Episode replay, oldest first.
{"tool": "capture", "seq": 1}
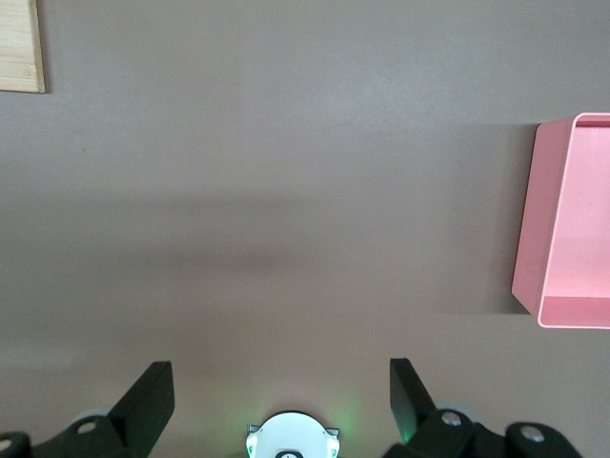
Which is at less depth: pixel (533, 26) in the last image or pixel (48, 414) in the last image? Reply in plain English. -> Looking at pixel (533, 26) in the last image and pixel (48, 414) in the last image, the camera sits closer to pixel (533, 26) in the last image.
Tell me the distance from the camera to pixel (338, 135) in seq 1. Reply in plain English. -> The range from the camera to pixel (338, 135) in seq 1 is 0.605 m.
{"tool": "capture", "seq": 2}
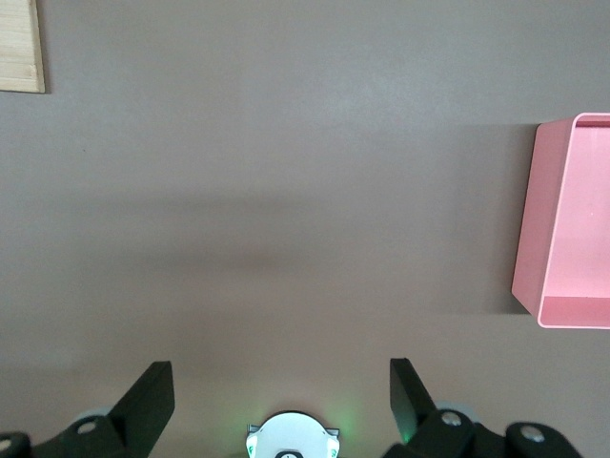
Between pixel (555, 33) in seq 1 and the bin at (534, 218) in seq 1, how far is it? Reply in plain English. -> Pixel (555, 33) in seq 1 lies at a distance from the bin at (534, 218) in seq 1 of about 0.284 m.
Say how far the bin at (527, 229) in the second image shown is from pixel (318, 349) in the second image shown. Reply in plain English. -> The real-world distance between the bin at (527, 229) in the second image shown and pixel (318, 349) in the second image shown is approximately 0.422 m.
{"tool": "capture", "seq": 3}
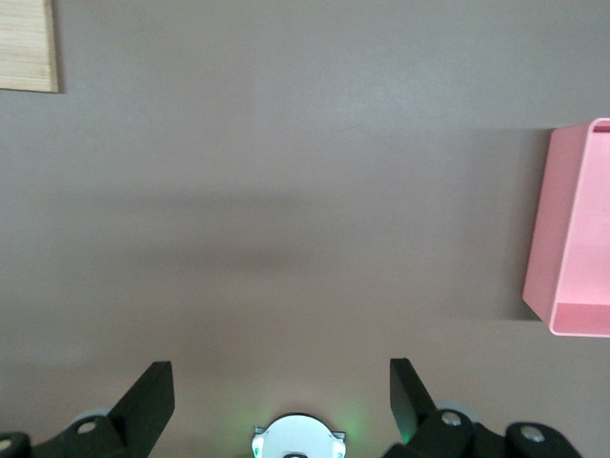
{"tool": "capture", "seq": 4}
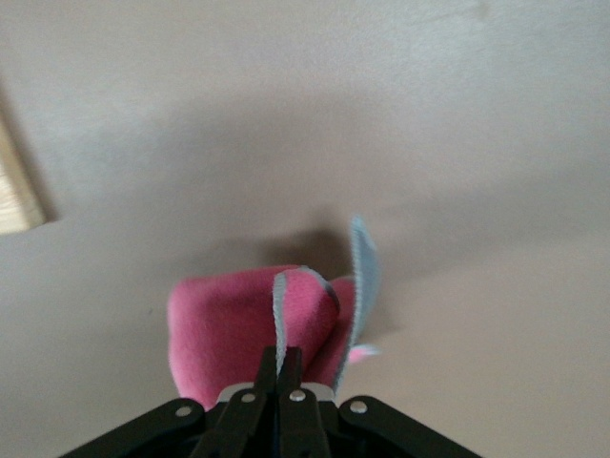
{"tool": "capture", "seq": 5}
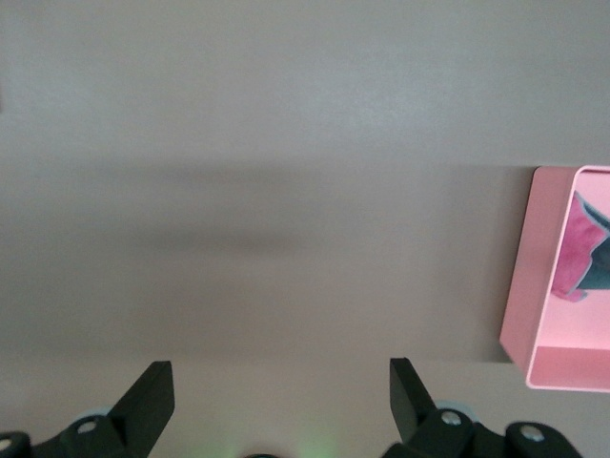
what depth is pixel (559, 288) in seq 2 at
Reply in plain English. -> Looking through the camera, pixel (559, 288) in seq 2 is about 0.654 m away.
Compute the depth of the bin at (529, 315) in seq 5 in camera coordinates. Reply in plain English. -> Relative to the camera, the bin at (529, 315) in seq 5 sits at a depth of 0.534 m.
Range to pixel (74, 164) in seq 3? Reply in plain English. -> The camera depth at pixel (74, 164) in seq 3 is 0.633 m.
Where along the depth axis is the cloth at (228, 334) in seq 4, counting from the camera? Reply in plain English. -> The cloth at (228, 334) in seq 4 is at a depth of 0.178 m.
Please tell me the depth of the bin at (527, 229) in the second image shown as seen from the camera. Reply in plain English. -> Along the camera's viewing axis, the bin at (527, 229) in the second image shown is 0.608 m out.
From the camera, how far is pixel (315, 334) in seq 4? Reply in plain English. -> Looking through the camera, pixel (315, 334) in seq 4 is about 0.175 m away.
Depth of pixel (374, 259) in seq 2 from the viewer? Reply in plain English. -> Pixel (374, 259) in seq 2 appears at a camera distance of 0.654 m.
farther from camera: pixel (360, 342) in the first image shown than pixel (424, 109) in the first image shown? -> Yep
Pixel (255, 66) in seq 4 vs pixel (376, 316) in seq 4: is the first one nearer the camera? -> Yep
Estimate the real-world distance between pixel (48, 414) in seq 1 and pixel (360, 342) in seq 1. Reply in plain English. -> Going straight from pixel (48, 414) in seq 1 to pixel (360, 342) in seq 1 covers 0.660 m.
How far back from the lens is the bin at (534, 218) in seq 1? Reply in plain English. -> Along the camera's viewing axis, the bin at (534, 218) in seq 1 is 0.588 m out.
